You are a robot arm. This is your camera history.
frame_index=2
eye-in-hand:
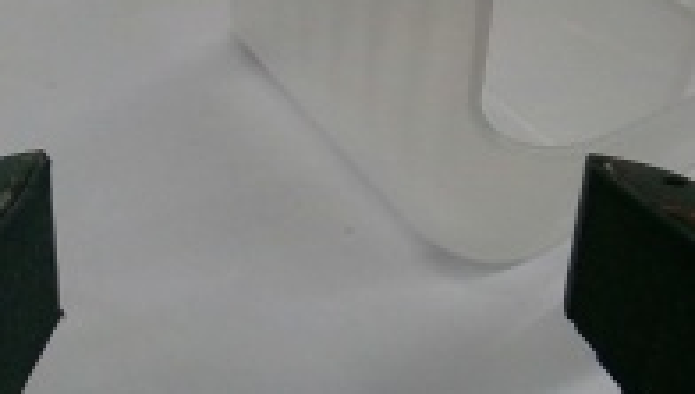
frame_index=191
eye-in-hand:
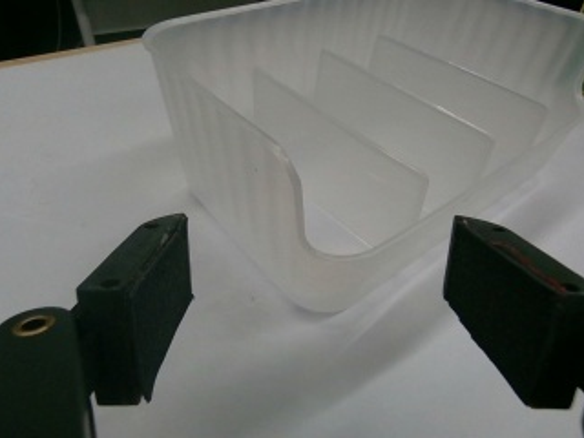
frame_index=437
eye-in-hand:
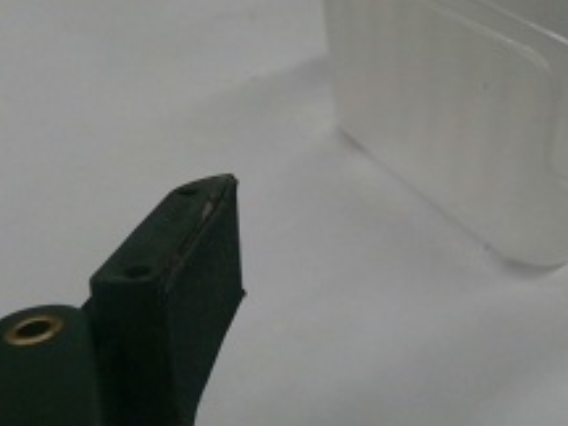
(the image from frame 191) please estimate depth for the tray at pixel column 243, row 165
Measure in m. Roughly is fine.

0.16m.

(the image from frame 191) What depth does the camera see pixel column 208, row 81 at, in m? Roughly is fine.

0.22m.

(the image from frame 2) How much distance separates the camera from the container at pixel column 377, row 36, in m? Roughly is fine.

0.18m.

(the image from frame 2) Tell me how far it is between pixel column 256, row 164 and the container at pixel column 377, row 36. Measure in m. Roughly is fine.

0.06m.

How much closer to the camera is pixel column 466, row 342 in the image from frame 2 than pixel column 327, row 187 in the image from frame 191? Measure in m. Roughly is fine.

0.03m.

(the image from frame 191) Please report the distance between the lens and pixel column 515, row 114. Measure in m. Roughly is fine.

0.23m.

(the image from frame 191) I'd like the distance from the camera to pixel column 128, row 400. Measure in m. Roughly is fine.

0.07m.

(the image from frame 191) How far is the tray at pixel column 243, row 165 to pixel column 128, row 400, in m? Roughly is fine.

0.10m.

